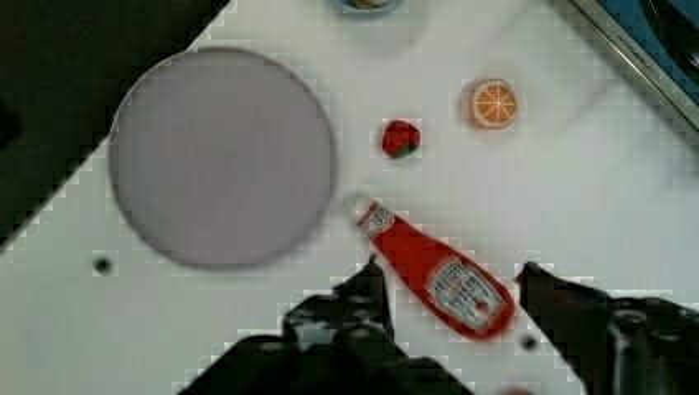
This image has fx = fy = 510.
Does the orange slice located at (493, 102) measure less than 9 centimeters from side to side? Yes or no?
yes
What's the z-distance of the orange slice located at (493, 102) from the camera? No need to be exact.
The orange slice located at (493, 102) is at a depth of 58 centimeters.
